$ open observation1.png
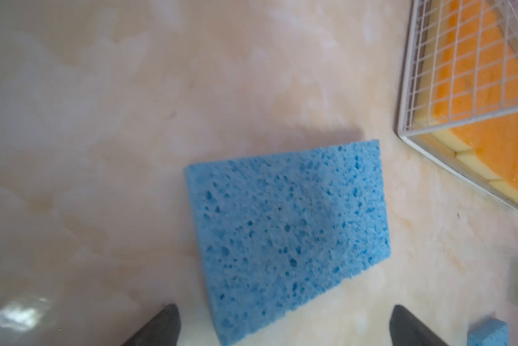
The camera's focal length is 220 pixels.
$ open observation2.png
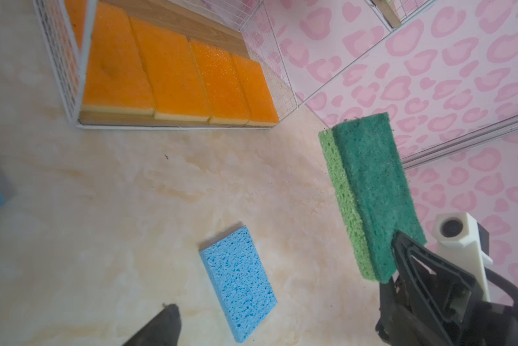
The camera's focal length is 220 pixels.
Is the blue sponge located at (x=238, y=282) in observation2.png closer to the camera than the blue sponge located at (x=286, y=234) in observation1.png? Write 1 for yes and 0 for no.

0

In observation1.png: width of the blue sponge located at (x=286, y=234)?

~2.9 in

